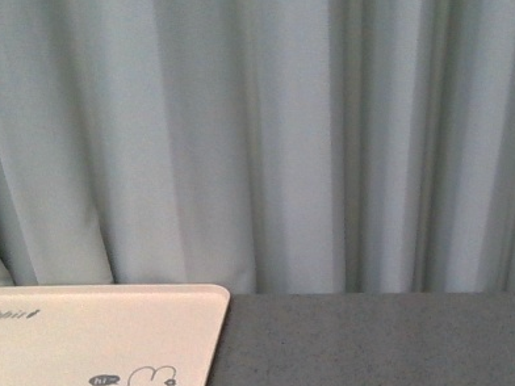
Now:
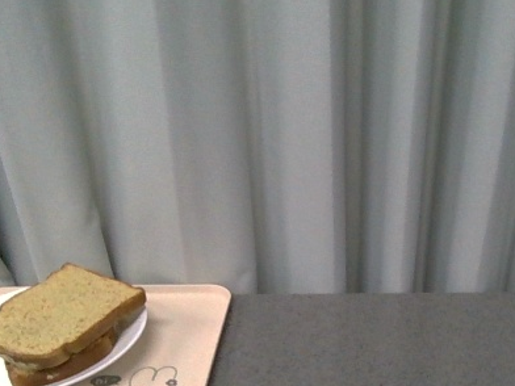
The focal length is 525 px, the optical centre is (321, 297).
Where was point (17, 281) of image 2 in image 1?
[16, 281]
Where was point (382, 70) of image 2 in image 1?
[381, 70]
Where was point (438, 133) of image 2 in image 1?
[436, 133]
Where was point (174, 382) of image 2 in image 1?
[172, 382]
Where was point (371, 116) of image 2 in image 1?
[369, 116]
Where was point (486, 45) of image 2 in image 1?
[485, 45]
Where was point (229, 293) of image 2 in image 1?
[228, 293]
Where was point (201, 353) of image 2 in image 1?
[200, 353]
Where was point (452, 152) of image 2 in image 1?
[451, 152]
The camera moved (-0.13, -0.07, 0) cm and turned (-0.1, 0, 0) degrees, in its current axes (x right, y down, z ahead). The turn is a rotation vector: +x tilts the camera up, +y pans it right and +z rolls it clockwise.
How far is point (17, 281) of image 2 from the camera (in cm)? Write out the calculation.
Same point in image 1: (16, 281)
Lens distortion: small
Without the rotation = (16, 281) rotated by (0.1, 0, 0) degrees = (16, 280)
Parallax in x = 16 − 17 = -1 px, too small to triangulate
Estimated depth ≈ 71.3 cm
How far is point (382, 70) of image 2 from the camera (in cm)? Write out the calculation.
Same point in image 1: (381, 70)
Lens distortion: small
Without the rotation = (381, 70) rotated by (0.1, 0, 0) degrees = (381, 69)
Parallax in x = 381 − 382 = -1 px, too small to triangulate
Estimated depth ≈ 59.7 cm
